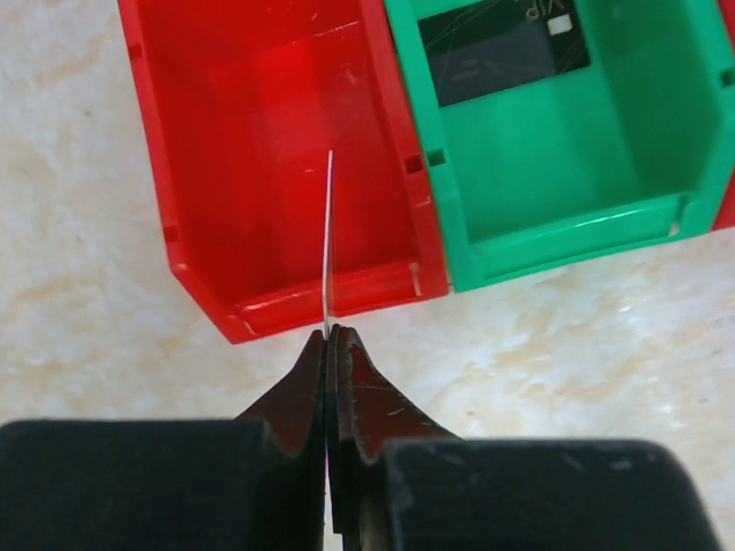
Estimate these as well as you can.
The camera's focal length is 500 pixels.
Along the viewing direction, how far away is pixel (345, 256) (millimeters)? Pixel (345, 256) sits about 287 mm away.
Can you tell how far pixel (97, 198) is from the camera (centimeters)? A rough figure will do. Its depth is about 31 cm.
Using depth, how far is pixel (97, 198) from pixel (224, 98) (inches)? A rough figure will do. Around 4 in.
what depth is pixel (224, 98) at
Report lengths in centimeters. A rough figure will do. I'd estimate 30 cm.
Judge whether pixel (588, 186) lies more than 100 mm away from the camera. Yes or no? yes
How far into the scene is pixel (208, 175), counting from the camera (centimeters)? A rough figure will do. 26 cm from the camera.
